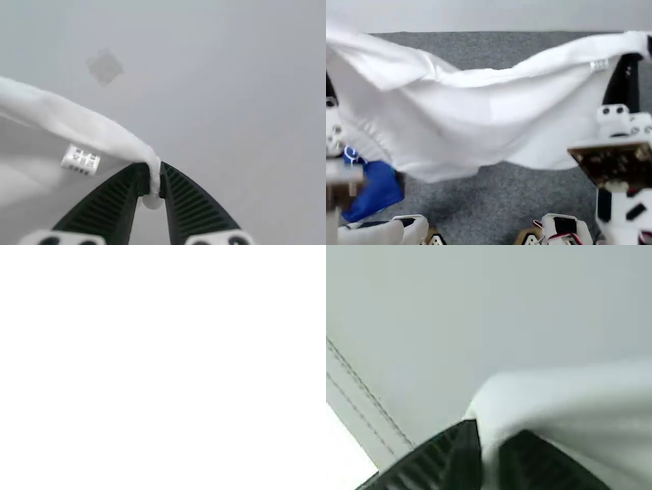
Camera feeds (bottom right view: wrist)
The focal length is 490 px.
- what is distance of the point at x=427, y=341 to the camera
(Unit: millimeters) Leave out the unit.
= 653
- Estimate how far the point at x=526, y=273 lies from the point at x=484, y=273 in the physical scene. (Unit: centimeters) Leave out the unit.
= 5.4
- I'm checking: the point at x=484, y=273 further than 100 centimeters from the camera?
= Nope.
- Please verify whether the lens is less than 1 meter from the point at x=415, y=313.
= Yep.
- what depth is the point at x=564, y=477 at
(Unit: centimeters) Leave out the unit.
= 10.9
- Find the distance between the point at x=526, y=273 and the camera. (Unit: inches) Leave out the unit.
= 23.2
